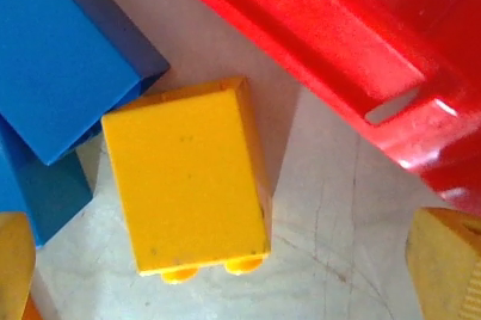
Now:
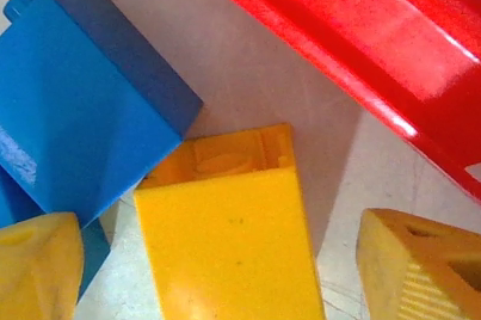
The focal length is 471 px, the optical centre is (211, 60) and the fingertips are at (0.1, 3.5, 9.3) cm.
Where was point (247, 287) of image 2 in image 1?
[197, 196]
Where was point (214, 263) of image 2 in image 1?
[169, 176]
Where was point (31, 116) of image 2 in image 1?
[18, 59]
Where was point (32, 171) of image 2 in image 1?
[19, 105]
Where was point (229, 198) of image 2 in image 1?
[183, 120]
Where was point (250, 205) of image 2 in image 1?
[198, 125]
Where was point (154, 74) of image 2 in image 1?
[122, 30]
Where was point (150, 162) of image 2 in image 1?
[117, 96]
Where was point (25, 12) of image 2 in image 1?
out of view
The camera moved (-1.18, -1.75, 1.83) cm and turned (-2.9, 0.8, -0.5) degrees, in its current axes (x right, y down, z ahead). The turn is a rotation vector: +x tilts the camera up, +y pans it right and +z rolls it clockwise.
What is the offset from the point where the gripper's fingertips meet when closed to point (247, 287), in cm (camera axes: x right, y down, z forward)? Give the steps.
In image 1: (197, 196)
Lens distortion: small
Without the rotation = (197, 196) rotated by (2.9, -0.8, 0.5) degrees = (190, 170)
Parallax in y = 170 − 287 = -117 px
Pixels from centre = 170 − 60 = 110 px
Depth = (focal length × move down − pixels from centre × move ahead) / parallax = (471 × (-1.75) − 110 × 1.83) / (-117) = (-824.25 − 201.3) / (-117) = -1025.55 / (-117) = 8.8 cm
Right of the camera = (x − centre x) × depth / focal length = (247 − 211) × 8.8 / 471 = 0.7 cm
Down from the camera = (y − centre y) × depth / focal length = (287 − 60) × 8.8 / 471 = 4.2 cm
Offset = (right, down, depth) − fingertips = (0.7, 4.2, 8.8) − (0.1, 3.5, 9.3) = (0.6, 0.7, -0.5) cm
Would closing now pinch that exact spot? yes
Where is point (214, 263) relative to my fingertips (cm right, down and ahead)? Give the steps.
In image 1: (169, 176)
Lens distortion: small
Without the rotation = (169, 176) rotated by (2.9, -0.8, 0.5) degrees = (162, 151)
Parallax in y = 151 − 263 = -112 px
Pixels from centre = 151 − 60 = 91 px
Depth = (focal length × move down − pixels from centre × move ahead) / parallax = (471 × (-1.75) − 91 × 1.83) / (-112) = (-824.25 − 166.53) / (-112) = -990.78 / (-112) = 8.8 cm
Right of the camera = (x − centre x) × depth / focal length = (214 − 211) × 8.8 / 471 = 0.1 cm
Down from the camera = (y − centre y) × depth / focal length = (263 − 60) × 8.8 / 471 = 3.8 cm
Offset = (right, down, depth) − fingertips = (0.1, 3.8, 8.8) − (0.1, 3.5, 9.3) = (0.0, 0.3, -0.5) cm
Would closing now pinch that exact spot? yes
